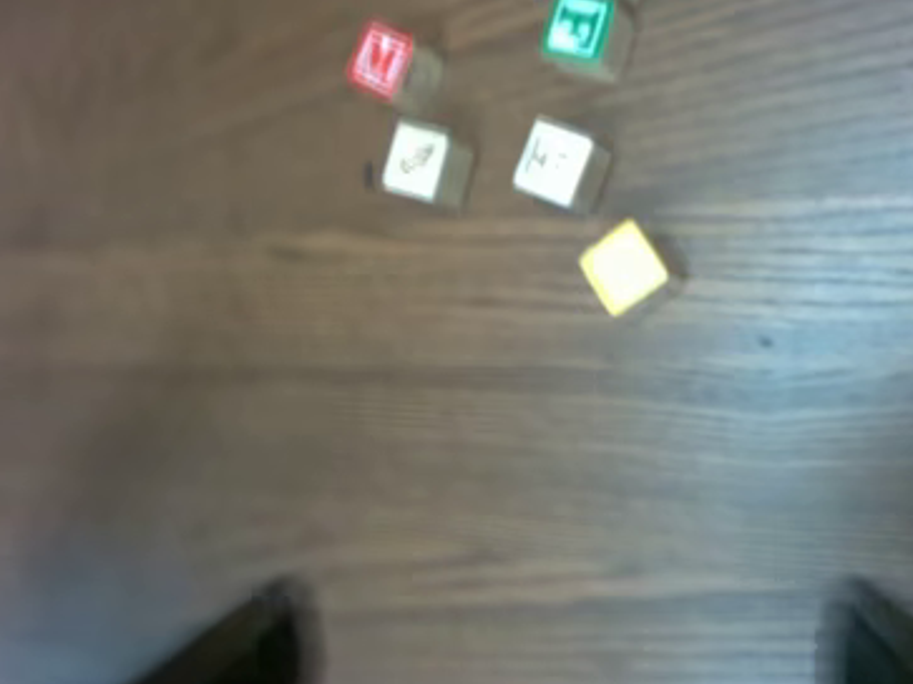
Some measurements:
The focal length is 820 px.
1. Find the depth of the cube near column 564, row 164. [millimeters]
Somewhere near 358mm.
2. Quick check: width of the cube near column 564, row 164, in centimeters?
It's about 3.9cm across.
